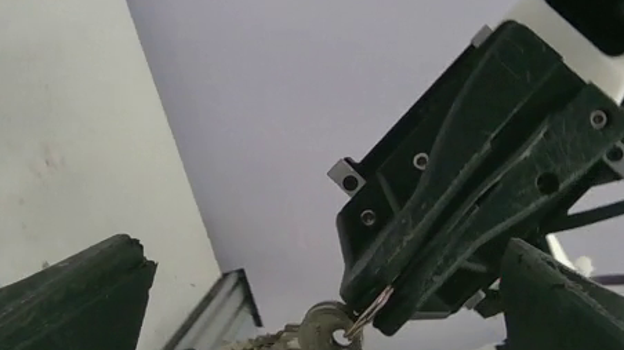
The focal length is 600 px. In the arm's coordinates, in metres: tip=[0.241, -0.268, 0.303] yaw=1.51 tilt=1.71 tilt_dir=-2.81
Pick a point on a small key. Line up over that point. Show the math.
Small key: at (304, 345)
Going straight down, the gripper lands: left of the image
Error right in the image ≈ 0.026 m
Error up in the image ≈ -0.003 m
Image right, in the arm's axes = (cos(yaw), sin(yaw)) = (cos(1.51), sin(1.51)) = (0.061, 0.998)
Image up, in the arm's axes = (-sin(yaw), cos(yaw)) = (-0.998, 0.061)
Move = error right · image right + error up · image up = 0.026 · (0.061, 0.998) + (-0.003) · (-0.998, 0.061) = (0.005, 0.026) m
Goal = tip + move = (0.241, -0.268) + (0.005, 0.026) = (0.246, -0.242) m
Length of the move = √(0.005² + 0.026²) = 0.026 m
Lined up before the move (within 0.02 m)? 0.026 ≥ 0.02, so no
